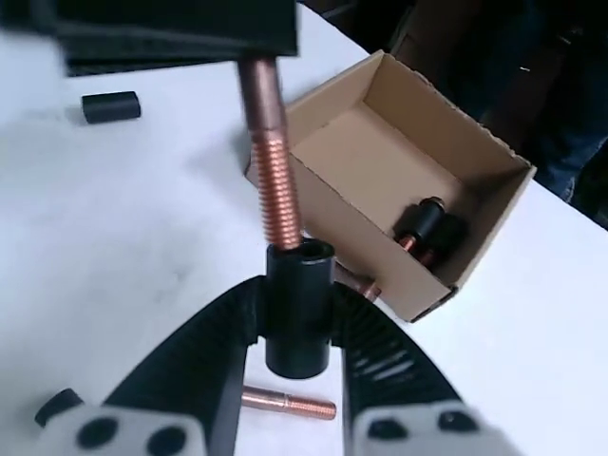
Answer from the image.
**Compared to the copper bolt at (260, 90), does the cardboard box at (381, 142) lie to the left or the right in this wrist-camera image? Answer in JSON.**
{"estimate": "right"}

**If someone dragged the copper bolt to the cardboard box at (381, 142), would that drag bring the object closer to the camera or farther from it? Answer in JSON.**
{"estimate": "farther"}

